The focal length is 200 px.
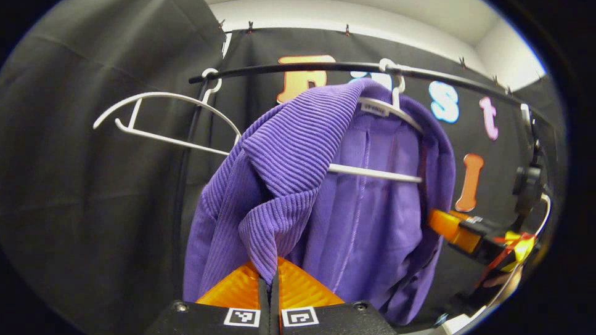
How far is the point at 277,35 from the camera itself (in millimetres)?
896

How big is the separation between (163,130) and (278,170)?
2.112 ft

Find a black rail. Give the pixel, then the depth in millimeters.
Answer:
(309,66), 278 millimeters

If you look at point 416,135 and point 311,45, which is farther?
point 311,45

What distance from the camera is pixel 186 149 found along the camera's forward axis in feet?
1.09

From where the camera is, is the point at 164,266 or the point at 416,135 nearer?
the point at 416,135

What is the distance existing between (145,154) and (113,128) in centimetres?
16.4

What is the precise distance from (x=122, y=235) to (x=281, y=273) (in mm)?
573

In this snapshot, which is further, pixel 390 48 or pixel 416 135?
pixel 390 48

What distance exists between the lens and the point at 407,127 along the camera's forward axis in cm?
24.8

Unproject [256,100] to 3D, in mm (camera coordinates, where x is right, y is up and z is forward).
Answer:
(-194, 373, 889)

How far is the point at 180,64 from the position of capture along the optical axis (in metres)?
0.56

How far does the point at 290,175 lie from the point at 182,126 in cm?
74.1

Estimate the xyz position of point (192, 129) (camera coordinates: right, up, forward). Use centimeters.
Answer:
(-21.0, 8.7, 34.8)

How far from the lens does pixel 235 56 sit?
917 millimetres

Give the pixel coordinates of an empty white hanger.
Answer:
[155, 117]

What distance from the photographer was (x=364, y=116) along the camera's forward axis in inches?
8.80

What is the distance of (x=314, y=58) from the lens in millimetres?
859

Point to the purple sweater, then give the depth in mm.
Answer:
(302, 185), 118 mm

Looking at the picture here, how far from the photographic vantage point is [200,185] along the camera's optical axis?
2.725ft
